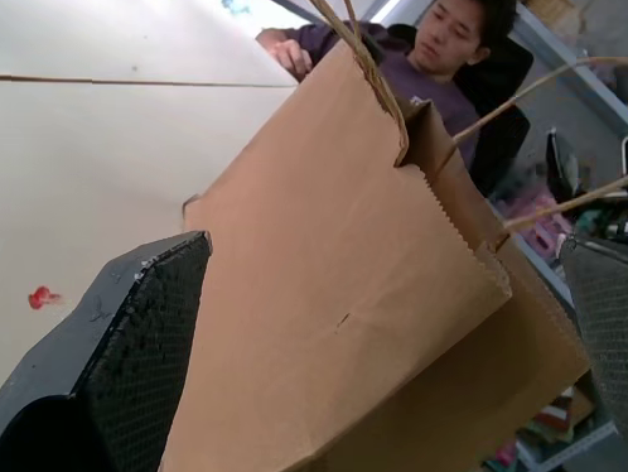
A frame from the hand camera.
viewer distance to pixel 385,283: 151 millimeters.
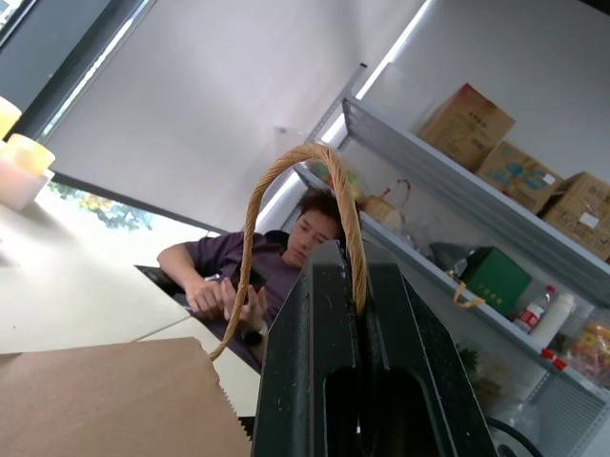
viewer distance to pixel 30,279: 438 millimeters.
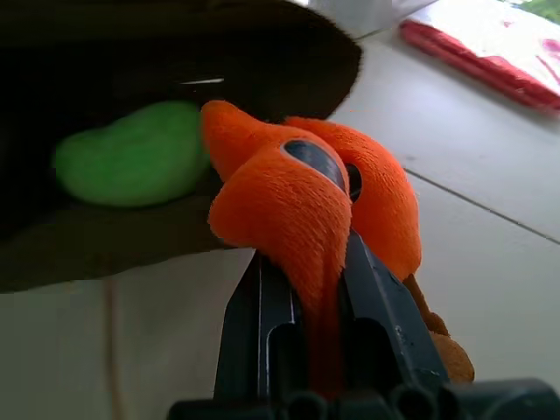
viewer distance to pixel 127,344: 176 millimeters.
